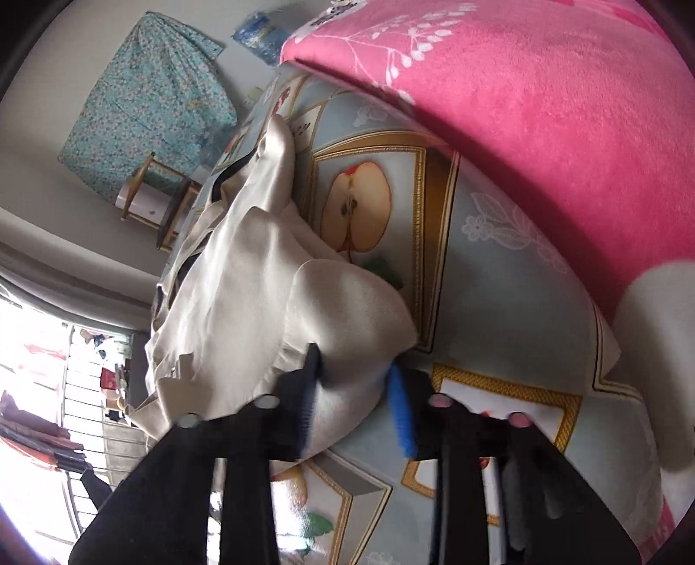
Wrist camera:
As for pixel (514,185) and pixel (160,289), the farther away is pixel (160,289).
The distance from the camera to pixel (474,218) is 11.8 cm.
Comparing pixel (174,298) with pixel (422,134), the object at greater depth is pixel (174,298).
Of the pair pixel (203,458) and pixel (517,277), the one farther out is pixel (517,277).
